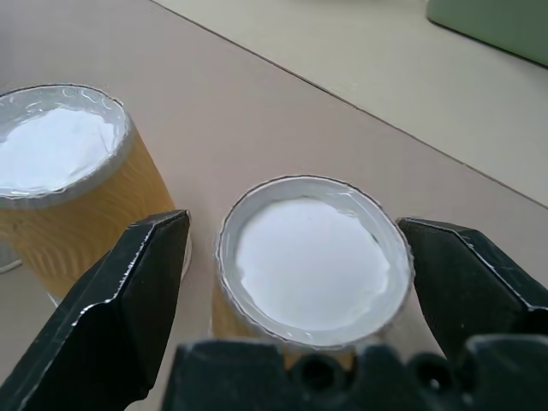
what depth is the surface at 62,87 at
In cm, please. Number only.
13
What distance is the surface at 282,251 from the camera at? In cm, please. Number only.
9
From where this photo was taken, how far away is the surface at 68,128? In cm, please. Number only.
12
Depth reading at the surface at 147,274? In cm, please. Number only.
7
